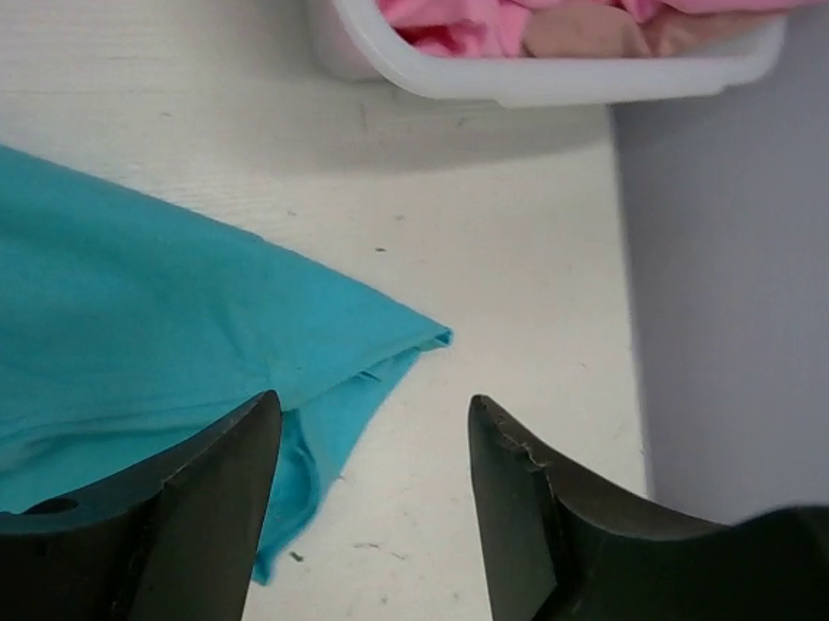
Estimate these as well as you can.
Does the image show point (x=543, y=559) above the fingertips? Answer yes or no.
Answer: No.
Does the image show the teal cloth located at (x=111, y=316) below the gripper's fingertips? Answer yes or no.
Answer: No.
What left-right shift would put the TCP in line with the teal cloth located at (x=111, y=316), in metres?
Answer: From here, 0.111 metres to the left.
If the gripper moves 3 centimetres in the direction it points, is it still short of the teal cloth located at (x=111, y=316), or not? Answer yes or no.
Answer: yes
